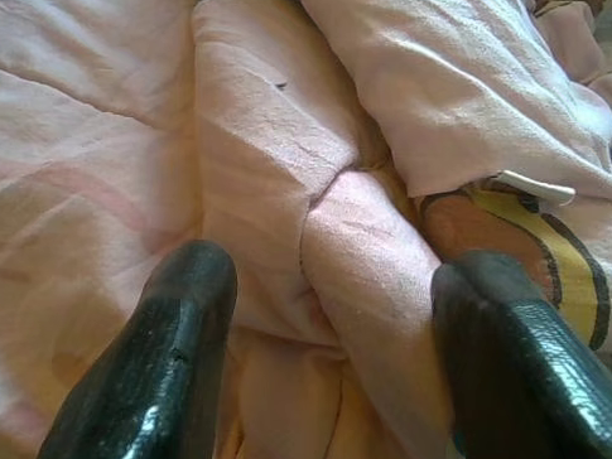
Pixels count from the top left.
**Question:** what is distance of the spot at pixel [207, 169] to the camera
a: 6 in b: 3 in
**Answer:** a: 6 in

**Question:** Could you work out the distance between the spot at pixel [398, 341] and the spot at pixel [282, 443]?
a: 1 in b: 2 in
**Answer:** b: 2 in

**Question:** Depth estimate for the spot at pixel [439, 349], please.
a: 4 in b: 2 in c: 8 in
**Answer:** a: 4 in

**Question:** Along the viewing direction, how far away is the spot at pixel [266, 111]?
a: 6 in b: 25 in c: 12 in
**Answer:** a: 6 in

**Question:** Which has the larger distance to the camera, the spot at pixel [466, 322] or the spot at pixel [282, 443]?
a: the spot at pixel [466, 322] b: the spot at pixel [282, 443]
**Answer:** b: the spot at pixel [282, 443]

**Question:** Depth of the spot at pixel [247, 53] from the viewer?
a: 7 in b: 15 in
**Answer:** a: 7 in

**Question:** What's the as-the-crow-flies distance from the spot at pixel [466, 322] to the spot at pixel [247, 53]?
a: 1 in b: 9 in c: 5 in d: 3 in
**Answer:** c: 5 in

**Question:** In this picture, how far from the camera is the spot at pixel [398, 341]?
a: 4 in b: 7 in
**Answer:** a: 4 in

